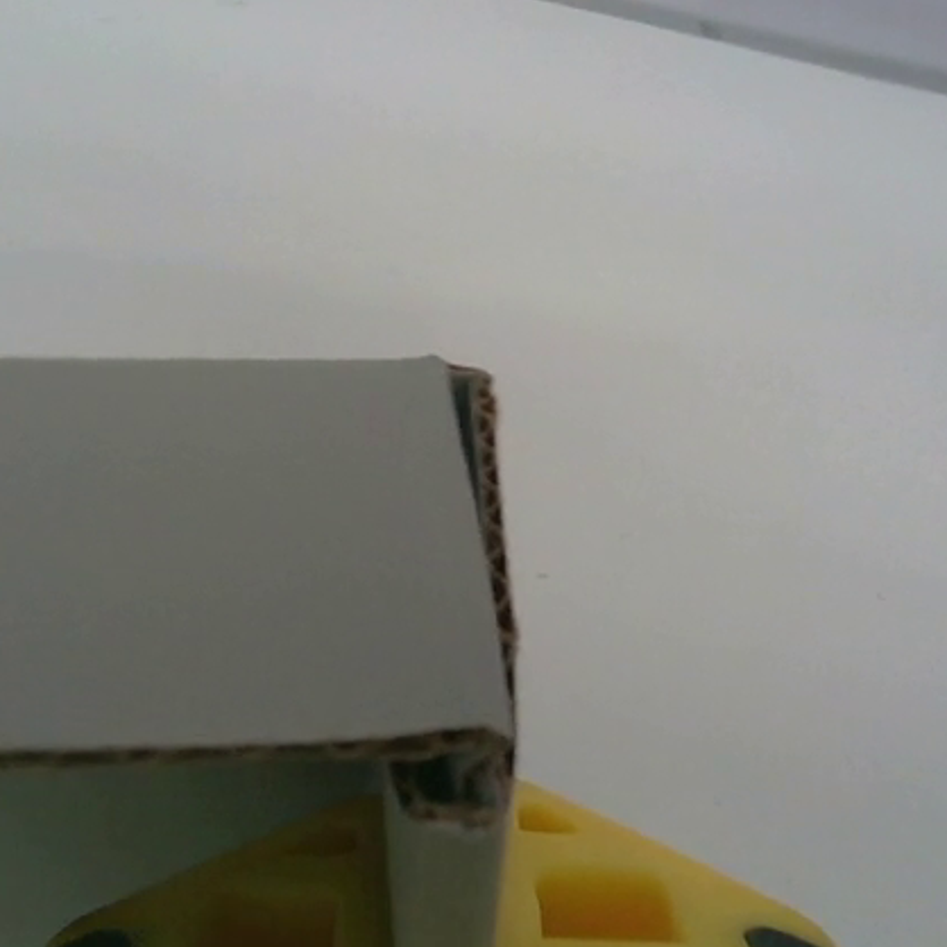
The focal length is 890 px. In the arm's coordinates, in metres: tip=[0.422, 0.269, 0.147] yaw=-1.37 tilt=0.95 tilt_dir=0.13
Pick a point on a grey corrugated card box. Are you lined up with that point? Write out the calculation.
Grey corrugated card box: pixel (57, 626)
Where the gripper would land, going straight down: (437, 835)
Error right in the image ≈ -0.027 m
Error up in the image ≈ 0.006 m
Image right, in the arm's axes = (cos(yaw), sin(yaw)) = (cos(-1.37), sin(-1.37)) = (0.199, -0.980)
Image up, in the arm's axes = (-sin(yaw), cos(yaw)) = (0.980, 0.199)
Move = error right × image right + error up × image up = -0.027 × (0.199, -0.980) + 0.006 × (0.980, 0.199) = (0.001, 0.028) m
New position = tip + move = (0.422, 0.269) + (0.001, 0.028) = (0.423, 0.297) m
Length of the move = √(0.001² + 0.028²) = 0.028 m
Lined up (within 0.02 m)? 0.028 ≥ 0.02, so no
